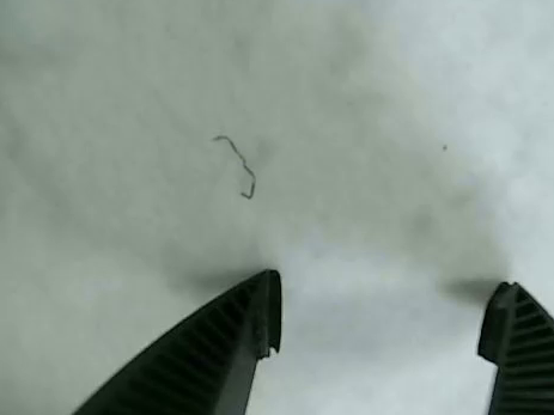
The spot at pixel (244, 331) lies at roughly 4 inches from the camera.
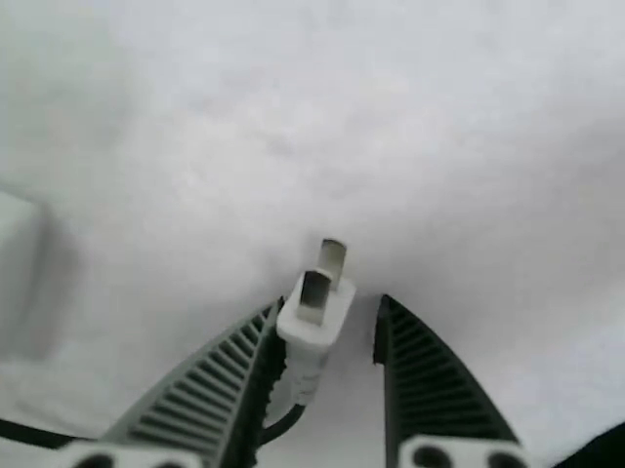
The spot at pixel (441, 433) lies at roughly 3 inches from the camera.
